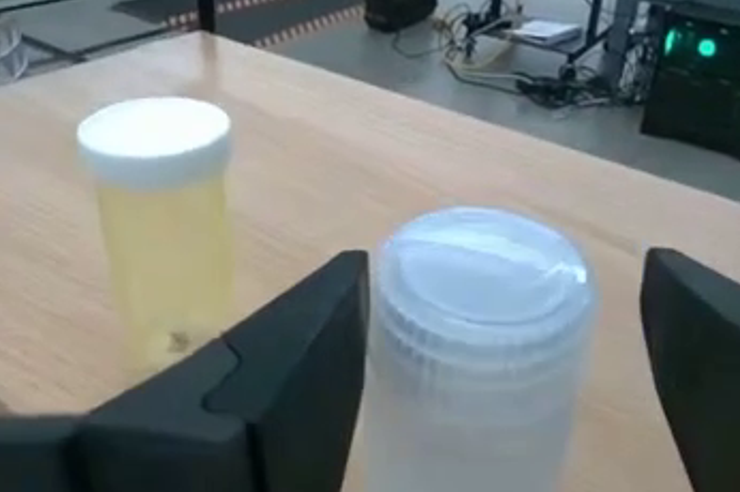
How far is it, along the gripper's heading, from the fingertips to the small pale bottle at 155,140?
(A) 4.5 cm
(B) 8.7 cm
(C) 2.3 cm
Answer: C
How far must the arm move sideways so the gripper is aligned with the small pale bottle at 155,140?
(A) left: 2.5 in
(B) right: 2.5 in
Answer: A
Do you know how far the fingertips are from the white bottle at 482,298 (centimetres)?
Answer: 1.8 cm.
